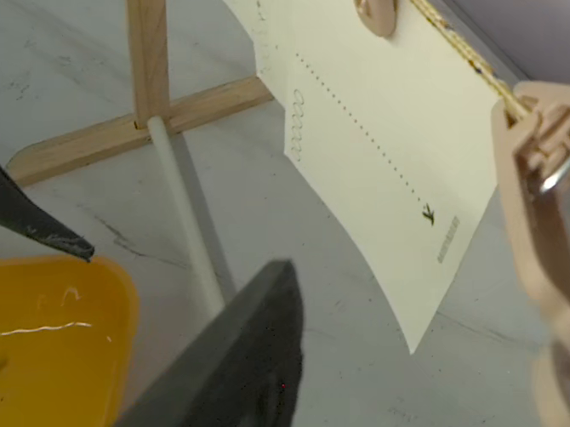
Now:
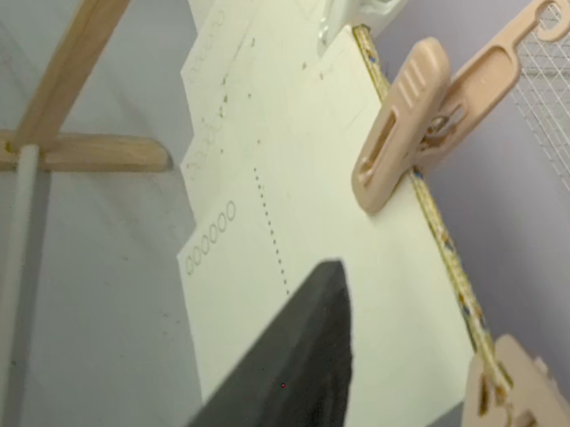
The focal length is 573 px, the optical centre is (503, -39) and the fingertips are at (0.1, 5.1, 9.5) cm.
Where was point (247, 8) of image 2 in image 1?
out of view
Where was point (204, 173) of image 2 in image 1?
[274, 72]
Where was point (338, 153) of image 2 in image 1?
[343, 3]
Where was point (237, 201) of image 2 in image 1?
[299, 86]
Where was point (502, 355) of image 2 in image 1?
[525, 91]
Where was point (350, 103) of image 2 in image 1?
out of view
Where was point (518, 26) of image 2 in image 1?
out of view
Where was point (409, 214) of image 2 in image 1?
[414, 20]
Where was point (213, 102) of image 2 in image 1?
[251, 11]
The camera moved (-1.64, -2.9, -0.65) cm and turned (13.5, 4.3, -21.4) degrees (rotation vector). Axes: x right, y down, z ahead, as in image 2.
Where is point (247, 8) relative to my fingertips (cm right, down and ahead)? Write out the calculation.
Same point in image 1: out of view, so can't triangulate
Depth by eye ≈ 24.0 cm
Right of the camera ≈ -10.7 cm
Down from the camera ≈ 1.8 cm
Offset = (right, down, depth) - fingertips = (-10.7, 1.8, 24.0) - (0.1, 5.1, 9.5) = (-10.8, -3.3, 14.5) cm
Would the fingertips close on that exact spot? no
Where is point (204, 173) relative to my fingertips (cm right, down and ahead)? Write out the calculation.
Same point in image 1: (274, 72)
Lens distortion: small, but non-square pixels can throw off triangulation
Depth by eye ≈ 24.4 cm
Right of the camera ≈ -12.7 cm
Down from the camera ≈ 8.4 cm
Offset = (right, down, depth) - fingertips = (-12.7, 8.4, 24.4) - (0.1, 5.1, 9.5) = (-12.8, 3.3, 14.9) cm
Would the fingertips close on that exact spot? no
